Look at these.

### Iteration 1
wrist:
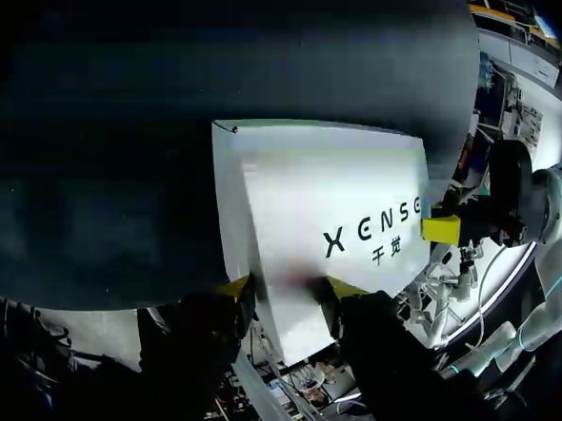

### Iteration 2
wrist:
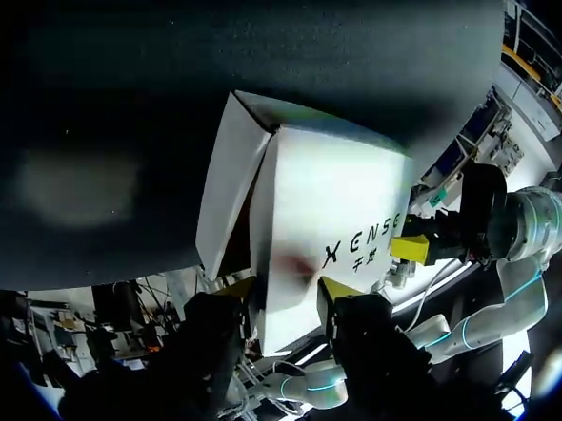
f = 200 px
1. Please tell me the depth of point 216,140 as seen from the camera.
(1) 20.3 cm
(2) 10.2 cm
(2) 10.2 cm
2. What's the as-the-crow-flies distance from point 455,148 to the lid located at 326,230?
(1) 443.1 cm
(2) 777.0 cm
(1) 443.1 cm
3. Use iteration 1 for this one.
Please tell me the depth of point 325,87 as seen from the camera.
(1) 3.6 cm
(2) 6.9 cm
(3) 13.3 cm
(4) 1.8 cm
(3) 13.3 cm
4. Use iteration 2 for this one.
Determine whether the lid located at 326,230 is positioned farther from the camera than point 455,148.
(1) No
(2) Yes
(1) No
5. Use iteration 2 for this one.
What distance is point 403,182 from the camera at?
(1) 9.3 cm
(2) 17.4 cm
(2) 17.4 cm
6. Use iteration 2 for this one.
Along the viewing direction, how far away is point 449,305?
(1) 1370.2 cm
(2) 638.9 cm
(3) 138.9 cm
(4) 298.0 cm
(4) 298.0 cm
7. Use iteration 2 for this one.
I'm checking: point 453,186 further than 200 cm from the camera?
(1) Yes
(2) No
(1) Yes
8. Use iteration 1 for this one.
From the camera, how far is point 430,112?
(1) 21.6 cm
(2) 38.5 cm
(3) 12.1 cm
(1) 21.6 cm
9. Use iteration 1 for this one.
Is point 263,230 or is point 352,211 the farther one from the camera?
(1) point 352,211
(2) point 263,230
(1) point 352,211
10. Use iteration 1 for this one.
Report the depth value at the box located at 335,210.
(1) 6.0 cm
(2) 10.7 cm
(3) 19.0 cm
(2) 10.7 cm
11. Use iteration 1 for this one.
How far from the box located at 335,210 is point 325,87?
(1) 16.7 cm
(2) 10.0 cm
(2) 10.0 cm
